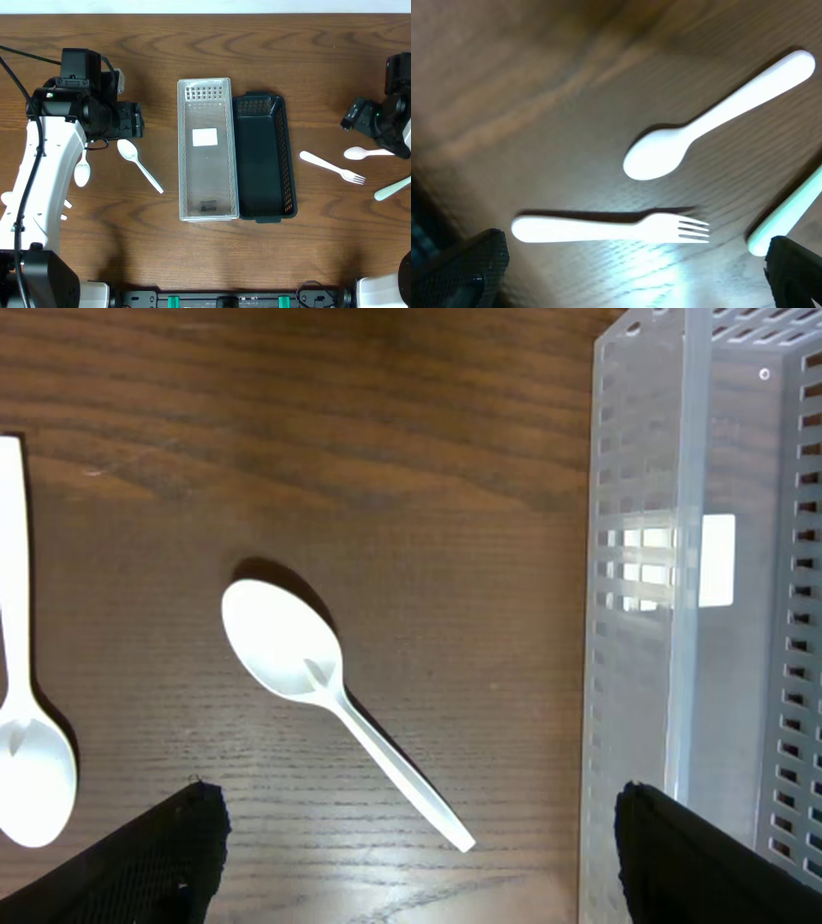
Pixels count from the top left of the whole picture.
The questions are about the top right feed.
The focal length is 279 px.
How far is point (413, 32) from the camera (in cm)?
21.1
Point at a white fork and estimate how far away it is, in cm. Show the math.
Position in the image: (612, 228)
Opposite edges: (511, 228), (704, 228)
Span in pixels = 704 - 511 = 193 px
Actual span ≈ 16.3 cm
Distance = focal length · actual span / span in pixels = 279 · 16.3 / 193 = 23.6 cm
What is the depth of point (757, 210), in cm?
22.5
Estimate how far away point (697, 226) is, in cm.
23.0
